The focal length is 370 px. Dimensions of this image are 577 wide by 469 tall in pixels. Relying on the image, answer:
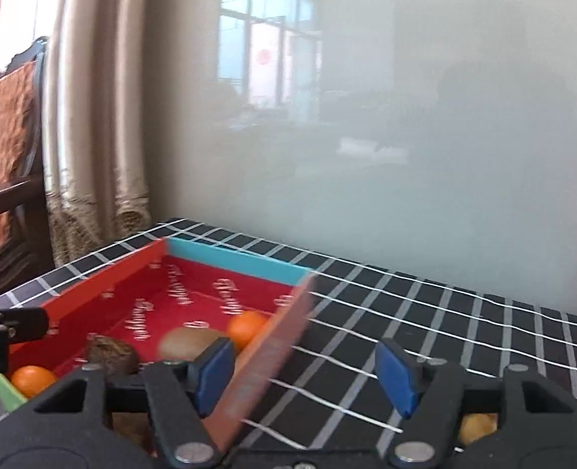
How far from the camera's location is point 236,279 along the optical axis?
0.367m

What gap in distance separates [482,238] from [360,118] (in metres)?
0.221

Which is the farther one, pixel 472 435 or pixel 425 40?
pixel 425 40

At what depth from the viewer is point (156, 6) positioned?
59.4 centimetres

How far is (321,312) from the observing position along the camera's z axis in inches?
14.70

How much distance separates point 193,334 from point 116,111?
0.507m

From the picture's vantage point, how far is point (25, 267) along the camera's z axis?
67.9 cm

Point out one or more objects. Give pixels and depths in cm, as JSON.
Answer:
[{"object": "small yellowish fruit", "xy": [478, 427], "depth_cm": 19.5}]

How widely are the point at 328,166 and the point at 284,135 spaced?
0.082 meters

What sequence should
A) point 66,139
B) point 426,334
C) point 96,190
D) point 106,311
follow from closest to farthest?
point 106,311 → point 426,334 → point 66,139 → point 96,190

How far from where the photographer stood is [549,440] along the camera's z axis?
0.048 m

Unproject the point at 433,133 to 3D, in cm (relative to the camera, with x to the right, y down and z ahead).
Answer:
(17.8, -12.7, 43.2)

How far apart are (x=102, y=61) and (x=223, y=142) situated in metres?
0.284

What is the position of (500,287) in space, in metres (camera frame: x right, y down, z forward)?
(0.275, 0.066, 0.428)

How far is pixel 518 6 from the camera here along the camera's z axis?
326 millimetres

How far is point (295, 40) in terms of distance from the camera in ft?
1.597

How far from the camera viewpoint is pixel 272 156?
0.555 m

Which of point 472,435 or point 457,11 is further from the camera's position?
point 457,11
